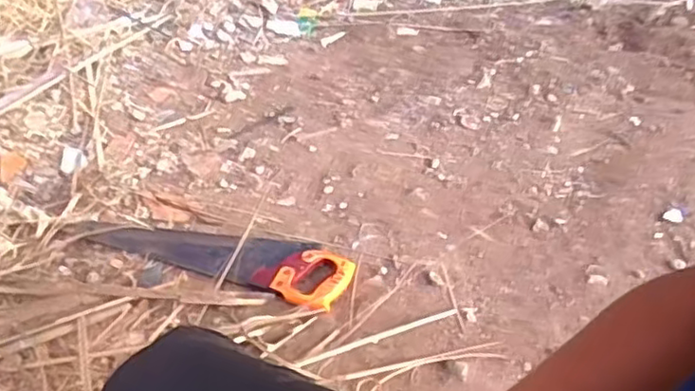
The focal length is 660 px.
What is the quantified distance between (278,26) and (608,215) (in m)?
0.966

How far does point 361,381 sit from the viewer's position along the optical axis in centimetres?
96.7

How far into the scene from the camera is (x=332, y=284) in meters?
1.076

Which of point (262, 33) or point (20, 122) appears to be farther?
point (262, 33)

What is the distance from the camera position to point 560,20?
1.840 meters

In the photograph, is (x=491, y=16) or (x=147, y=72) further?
(x=491, y=16)

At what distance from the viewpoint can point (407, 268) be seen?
1.127m

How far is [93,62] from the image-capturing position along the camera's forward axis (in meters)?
1.592

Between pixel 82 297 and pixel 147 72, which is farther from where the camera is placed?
pixel 147 72

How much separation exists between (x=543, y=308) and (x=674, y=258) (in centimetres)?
26.2

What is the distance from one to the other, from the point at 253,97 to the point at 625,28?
1.036m

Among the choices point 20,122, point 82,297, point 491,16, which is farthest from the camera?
point 491,16

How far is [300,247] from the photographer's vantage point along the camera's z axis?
45.82 inches

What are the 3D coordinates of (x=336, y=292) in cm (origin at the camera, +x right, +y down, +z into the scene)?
(-1.9, 16.0, 107.7)

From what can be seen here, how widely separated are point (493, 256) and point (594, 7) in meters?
1.067

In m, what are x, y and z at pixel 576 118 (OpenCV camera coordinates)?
(0.507, -0.170, 1.488)

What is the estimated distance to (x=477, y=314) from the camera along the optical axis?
1064 mm

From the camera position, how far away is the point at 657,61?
5.579 ft

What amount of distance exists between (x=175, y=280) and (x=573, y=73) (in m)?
1.091

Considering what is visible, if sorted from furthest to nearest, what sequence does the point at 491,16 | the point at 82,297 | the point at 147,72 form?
the point at 491,16 → the point at 147,72 → the point at 82,297

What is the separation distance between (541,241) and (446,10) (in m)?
0.902

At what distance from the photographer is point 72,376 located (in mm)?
954

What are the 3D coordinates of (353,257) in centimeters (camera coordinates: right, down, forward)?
(0.9, 10.7, 113.0)
